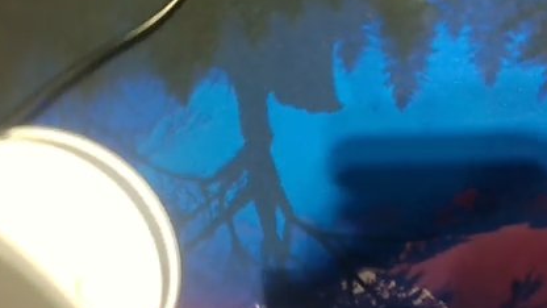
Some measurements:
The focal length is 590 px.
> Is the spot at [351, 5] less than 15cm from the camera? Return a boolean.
False
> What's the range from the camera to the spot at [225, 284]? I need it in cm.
30.6cm
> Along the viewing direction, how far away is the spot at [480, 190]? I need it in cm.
27.7cm
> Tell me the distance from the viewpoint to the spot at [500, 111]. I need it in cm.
27.0cm
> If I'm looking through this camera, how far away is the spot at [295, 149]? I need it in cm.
28.9cm
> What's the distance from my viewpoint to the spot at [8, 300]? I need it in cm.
29.5cm
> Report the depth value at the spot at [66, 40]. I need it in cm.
29.9cm
